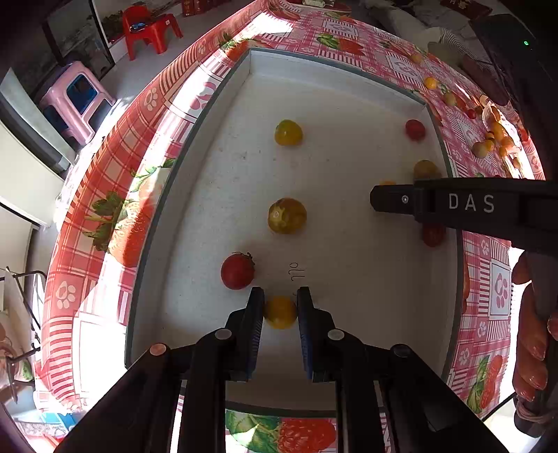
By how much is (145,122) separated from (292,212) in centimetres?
13.3

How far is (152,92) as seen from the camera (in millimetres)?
115

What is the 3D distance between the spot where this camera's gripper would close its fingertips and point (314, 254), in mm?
34

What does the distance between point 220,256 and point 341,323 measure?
9.1 centimetres

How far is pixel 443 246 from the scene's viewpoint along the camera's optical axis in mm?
142

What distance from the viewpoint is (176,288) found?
0.417 feet

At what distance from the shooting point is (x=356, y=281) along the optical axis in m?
0.139

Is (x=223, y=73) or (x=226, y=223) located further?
(x=223, y=73)

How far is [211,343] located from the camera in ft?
0.228

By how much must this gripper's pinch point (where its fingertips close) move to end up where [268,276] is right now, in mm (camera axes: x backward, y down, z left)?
(-4, -11, 8)

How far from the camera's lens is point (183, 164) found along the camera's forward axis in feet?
0.402

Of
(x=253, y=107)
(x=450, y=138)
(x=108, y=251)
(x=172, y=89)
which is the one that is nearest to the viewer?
(x=108, y=251)

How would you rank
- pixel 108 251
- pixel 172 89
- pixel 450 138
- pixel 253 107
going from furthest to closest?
1. pixel 450 138
2. pixel 253 107
3. pixel 172 89
4. pixel 108 251

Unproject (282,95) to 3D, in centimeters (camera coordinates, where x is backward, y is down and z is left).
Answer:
(-18.1, -14.2, -0.1)

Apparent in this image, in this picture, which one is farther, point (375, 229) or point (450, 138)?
point (450, 138)

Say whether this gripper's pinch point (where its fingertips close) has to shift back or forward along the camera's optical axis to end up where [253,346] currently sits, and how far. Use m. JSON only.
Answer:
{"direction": "back", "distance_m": 0.053}

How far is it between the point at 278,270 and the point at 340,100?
186 millimetres

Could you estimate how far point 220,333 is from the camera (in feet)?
0.248

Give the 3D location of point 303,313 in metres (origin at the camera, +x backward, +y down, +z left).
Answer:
(-0.095, 0.035, -0.010)

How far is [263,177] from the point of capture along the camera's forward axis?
153mm

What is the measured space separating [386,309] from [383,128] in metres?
0.175

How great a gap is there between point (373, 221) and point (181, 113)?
18.5cm

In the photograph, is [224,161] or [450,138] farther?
[450,138]

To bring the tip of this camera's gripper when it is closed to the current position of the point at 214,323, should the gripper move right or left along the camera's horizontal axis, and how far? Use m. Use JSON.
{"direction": "left", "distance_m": 0.042}

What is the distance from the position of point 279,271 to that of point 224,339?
0.069 metres

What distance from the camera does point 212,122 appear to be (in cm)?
14.7

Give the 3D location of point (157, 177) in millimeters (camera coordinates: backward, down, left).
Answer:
(-138, -46, 93)
